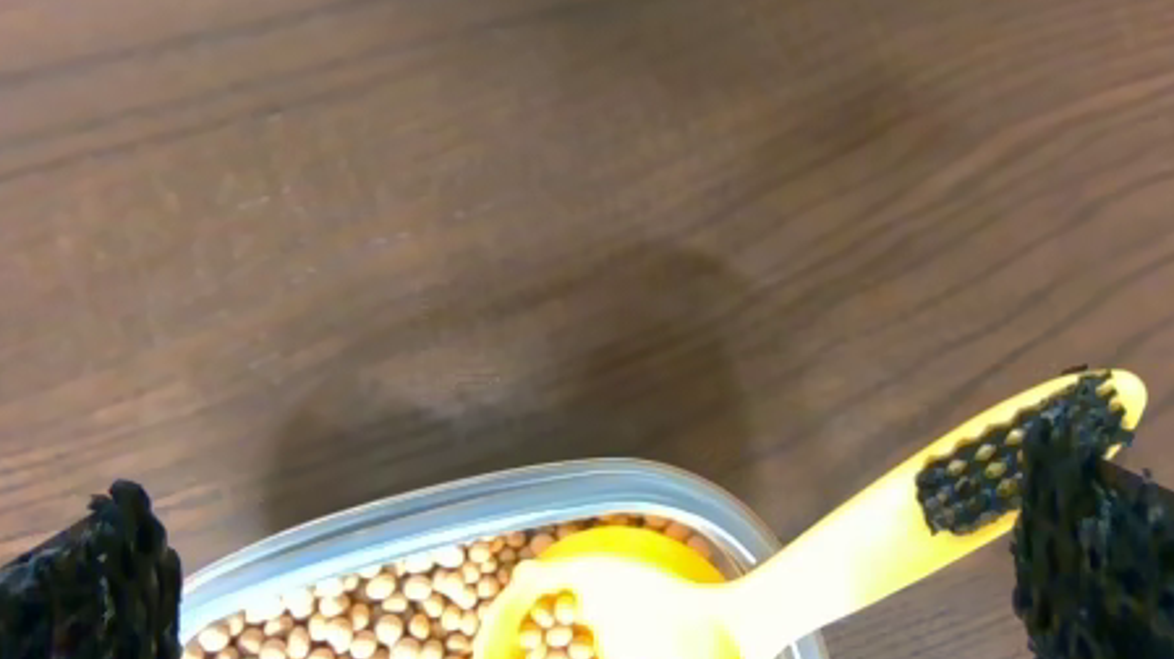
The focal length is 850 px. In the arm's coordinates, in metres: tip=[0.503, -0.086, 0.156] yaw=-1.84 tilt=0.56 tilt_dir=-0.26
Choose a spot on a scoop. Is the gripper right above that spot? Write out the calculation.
Scoop: at (636, 642)
Going straight down, the gripper lands at: (569, 460)
Gap right in the picture ~ 0.015 m
Gap up in the picture ~ -0.038 m
Picture right, in the arm's axes = (cos(yaw), sin(yaw)) = (cos(-1.84), sin(-1.84)) = (-0.266, -0.964)
Picture up, in the arm's axes = (-sin(yaw), cos(yaw)) = (0.964, -0.266)
Move = gap right * picture right + gap up * picture up = 0.015 * (-0.266, -0.964) + (-0.038) * (0.964, -0.266) = (-0.041, -0.004) m
New position = tip + move = (0.503, -0.086) + (-0.041, -0.004) = (0.462, -0.090) m
Distance to move = sqrt((-0.041)**2 + (-0.004)**2) = 0.041 m
Lined up (within 0.02 m)? 0.041 >= 0.02, so no
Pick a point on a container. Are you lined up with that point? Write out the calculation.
Container: at (390, 506)
Going straight down, the gripper lands at: (569, 460)
Gap right in the picture ~ -0.040 m
Gap up in the picture ~ -0.011 m
Picture right, in the arm's axes = (cos(yaw), sin(yaw)) = (cos(-1.84), sin(-1.84)) = (-0.266, -0.964)
Picture up, in the arm's axes = (-sin(yaw), cos(yaw)) = (0.964, -0.266)
Move = gap right * picture right + gap up * picture up = -0.040 * (-0.266, -0.964) + (-0.011) * (0.964, -0.266) = (0.000, 0.041) m
New position = tip + move = (0.503, -0.086) + (0.000, 0.041) = (0.503, -0.045) m
Distance to move = sqrt(0.000**2 + 0.041**2) = 0.041 m
Lined up (within 0.02 m)? 0.041 >= 0.02, so no
